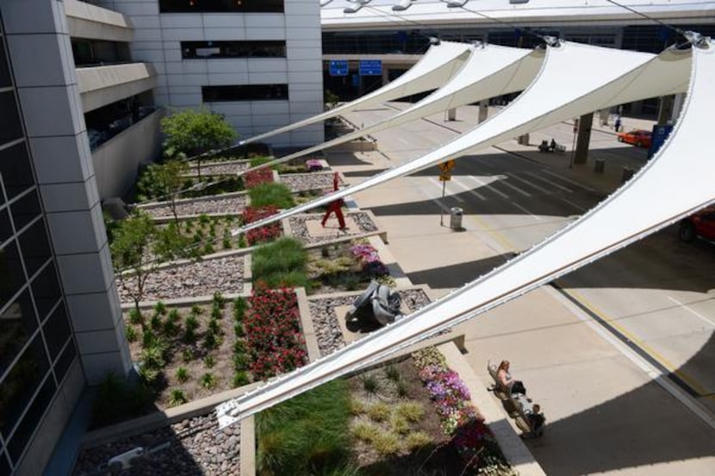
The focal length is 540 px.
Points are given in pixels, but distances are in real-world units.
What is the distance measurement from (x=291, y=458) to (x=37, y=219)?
18.0ft

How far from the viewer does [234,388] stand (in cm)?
968

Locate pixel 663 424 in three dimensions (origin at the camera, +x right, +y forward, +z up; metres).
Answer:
(5.40, 9.52, -3.30)

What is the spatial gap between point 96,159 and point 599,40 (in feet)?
159

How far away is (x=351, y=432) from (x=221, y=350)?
11.9 ft

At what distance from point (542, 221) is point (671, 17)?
97.7 ft

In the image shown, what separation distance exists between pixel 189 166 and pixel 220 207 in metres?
6.92

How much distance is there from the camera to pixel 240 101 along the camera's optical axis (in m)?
33.3

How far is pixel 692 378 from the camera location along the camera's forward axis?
10.8 meters

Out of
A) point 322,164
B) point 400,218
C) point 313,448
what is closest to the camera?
point 313,448

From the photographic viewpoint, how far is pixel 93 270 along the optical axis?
9.20m

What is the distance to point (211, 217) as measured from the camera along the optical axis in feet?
64.2

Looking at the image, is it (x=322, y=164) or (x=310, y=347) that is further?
(x=322, y=164)

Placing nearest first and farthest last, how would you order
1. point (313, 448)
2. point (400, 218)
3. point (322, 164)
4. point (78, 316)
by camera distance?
point (313, 448), point (78, 316), point (400, 218), point (322, 164)

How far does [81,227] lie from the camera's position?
893 centimetres

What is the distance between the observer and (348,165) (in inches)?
1219

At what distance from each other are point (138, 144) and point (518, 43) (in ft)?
140

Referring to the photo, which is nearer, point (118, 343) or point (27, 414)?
point (27, 414)

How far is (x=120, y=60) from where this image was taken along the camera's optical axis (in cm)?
3098

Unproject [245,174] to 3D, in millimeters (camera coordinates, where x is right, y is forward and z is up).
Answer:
(-5039, 24172, 2857)

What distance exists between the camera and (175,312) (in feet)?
39.8

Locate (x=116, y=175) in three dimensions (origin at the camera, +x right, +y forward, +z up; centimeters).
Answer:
(-1023, 2291, 267)

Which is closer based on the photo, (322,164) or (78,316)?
(78,316)
